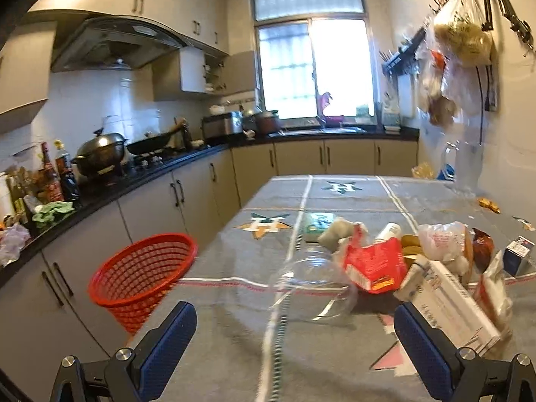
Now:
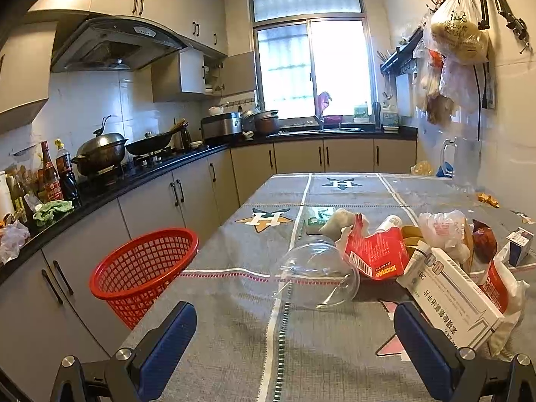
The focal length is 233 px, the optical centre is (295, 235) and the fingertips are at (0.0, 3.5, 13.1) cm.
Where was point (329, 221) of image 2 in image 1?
[328, 231]
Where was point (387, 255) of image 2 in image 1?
[385, 268]
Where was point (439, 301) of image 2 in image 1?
[435, 315]
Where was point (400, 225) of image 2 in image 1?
[399, 234]
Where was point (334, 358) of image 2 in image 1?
[328, 373]
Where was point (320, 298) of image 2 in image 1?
[317, 310]
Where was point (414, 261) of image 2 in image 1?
[412, 274]
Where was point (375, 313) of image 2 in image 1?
[371, 327]
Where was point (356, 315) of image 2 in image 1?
[352, 329]
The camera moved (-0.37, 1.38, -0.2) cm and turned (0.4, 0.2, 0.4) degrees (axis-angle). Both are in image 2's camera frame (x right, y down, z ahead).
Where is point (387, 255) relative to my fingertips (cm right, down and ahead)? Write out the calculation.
Match in image 1: (385, 268)
Lens distortion: small
Without the rotation = (385, 268) rotated by (-0.4, -0.2, -0.4) degrees = (384, 269)
Shift in y = 269 - 255 = 14 px
Pixels from centre = 269 - 235 = 34 px
Depth = (focal length * move down - pixels from centre * move ahead) / shift = (233 * 1.38 - 34 * (-0.2)) / 14 = (321.54 - (-6.8)) / 14 = 328.34 / 14 = 23.5 cm
Right of the camera ≈ 9.8 cm
Down from the camera ≈ 2.2 cm
From the fingertips = (right, down, depth) - fingertips = (9.8, 2.2, 23.5) - (0.0, 3.5, 13.1) = (9.8, -1.3, 10.4) cm
Between the fingers? no
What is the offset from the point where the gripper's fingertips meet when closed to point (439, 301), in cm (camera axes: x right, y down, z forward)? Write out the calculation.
Match in image 1: (435, 315)
Lens distortion: too large to triangulate
Estimated depth ≈ 17.9 cm
Right of the camera ≈ 13.2 cm
Down from the camera ≈ 6.1 cm
From the fingertips = (right, down, depth) - fingertips = (13.2, 6.1, 17.9) - (0.0, 3.5, 13.1) = (13.2, 2.6, 4.8) cm
Between the fingers? no
